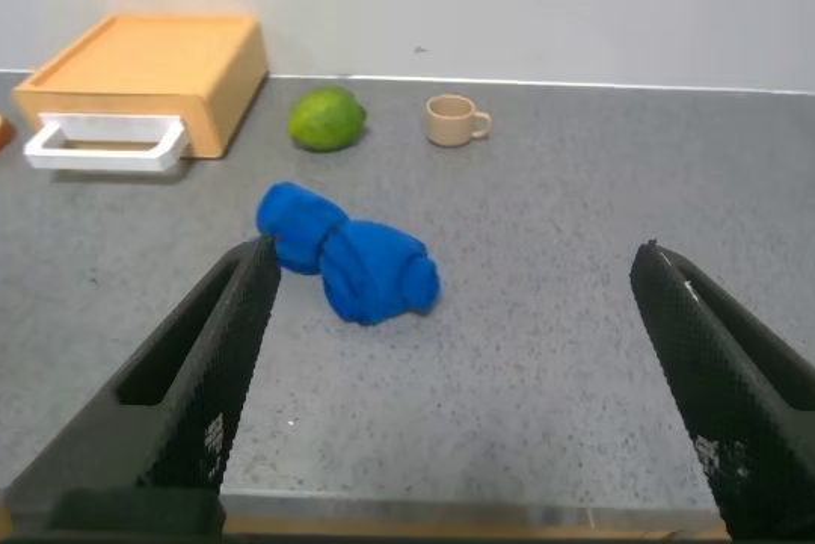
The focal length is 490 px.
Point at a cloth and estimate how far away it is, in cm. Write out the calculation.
Pixel: (372, 262)
Edges: (327, 298), (362, 221)
Size in pixels = sqrt((362 - 327)^2 + (298 - 221)^2) = 85 px
Physical size ≈ 6.7 cm
Depth = focal length * physical size / size in pixels = 490 * 6.7 / 85 = 38.6 cm
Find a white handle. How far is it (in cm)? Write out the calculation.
Pixel: (91, 127)
Edges: (29, 141), (187, 144)
Size in pixels = sqrt((187 - 29)^2 + (144 - 141)^2) = 158 px
Physical size ≈ 15.4 cm
Depth = focal length * physical size / size in pixels = 490 * 15.4 / 158 = 47.8 cm
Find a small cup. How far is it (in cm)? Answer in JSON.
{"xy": [453, 112], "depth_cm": 56.9}
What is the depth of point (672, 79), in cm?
66.6
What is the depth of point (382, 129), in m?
0.590
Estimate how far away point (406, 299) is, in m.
0.376
